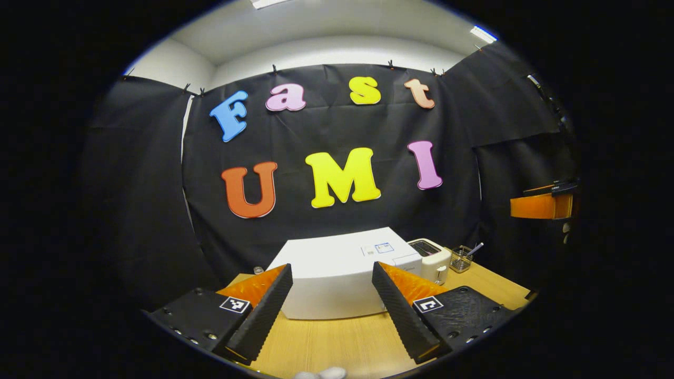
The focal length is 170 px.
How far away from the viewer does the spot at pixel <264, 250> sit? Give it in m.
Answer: The camera is 0.707 meters from the spot at pixel <264, 250>.
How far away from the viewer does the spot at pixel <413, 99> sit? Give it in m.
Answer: The camera is 0.786 meters from the spot at pixel <413, 99>.
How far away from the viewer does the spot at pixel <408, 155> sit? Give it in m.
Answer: The camera is 0.786 meters from the spot at pixel <408, 155>.
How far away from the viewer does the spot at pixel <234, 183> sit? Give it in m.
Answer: The camera is 0.704 meters from the spot at pixel <234, 183>.
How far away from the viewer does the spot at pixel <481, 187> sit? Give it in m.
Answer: The camera is 0.734 meters from the spot at pixel <481, 187>.
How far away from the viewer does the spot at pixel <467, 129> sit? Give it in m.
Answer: The camera is 0.711 meters from the spot at pixel <467, 129>.
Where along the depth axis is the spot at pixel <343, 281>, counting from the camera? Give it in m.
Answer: 0.319 meters or so.
